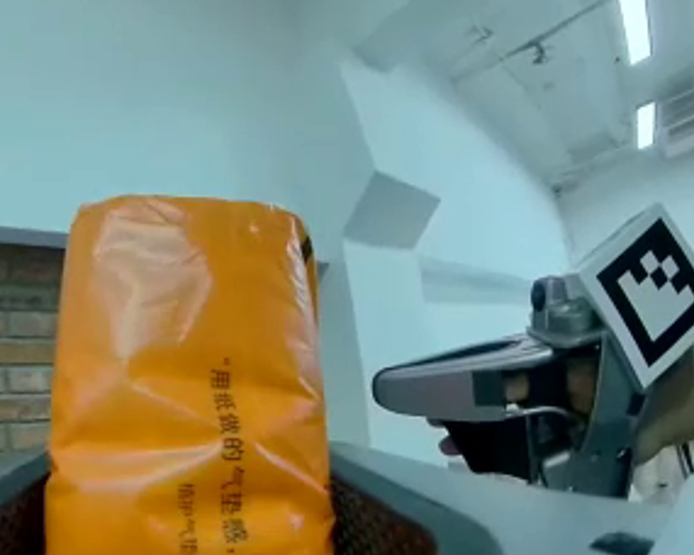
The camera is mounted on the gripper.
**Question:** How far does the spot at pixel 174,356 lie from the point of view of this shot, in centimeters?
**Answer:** 8.3 cm.

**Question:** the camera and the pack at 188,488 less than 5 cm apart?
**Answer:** No.

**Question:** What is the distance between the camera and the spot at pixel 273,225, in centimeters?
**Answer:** 10.5 cm.

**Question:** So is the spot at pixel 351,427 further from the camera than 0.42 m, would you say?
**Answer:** Yes.

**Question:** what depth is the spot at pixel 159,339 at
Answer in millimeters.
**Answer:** 82 mm.

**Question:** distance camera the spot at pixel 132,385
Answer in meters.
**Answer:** 0.076 m.

